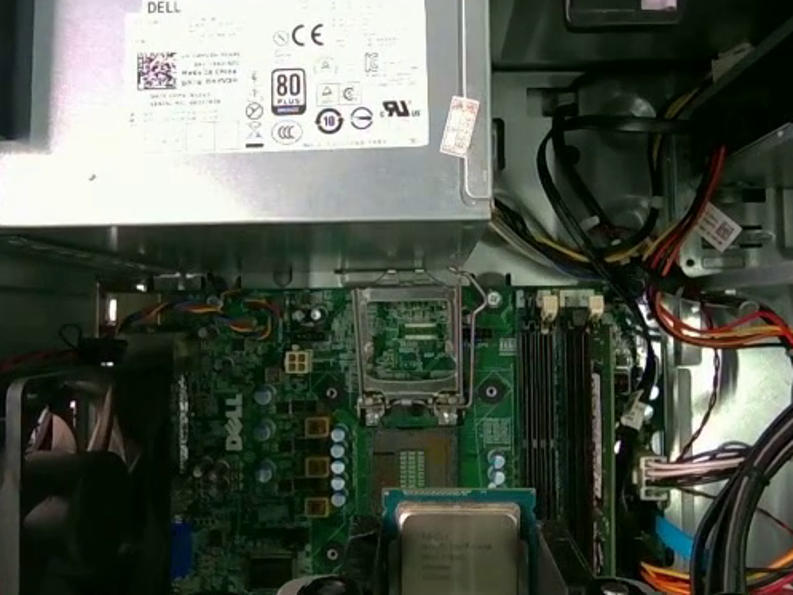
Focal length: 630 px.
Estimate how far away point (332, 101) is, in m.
0.16
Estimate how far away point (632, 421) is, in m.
0.28
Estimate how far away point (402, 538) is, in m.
0.15
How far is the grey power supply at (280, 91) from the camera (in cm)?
16.2
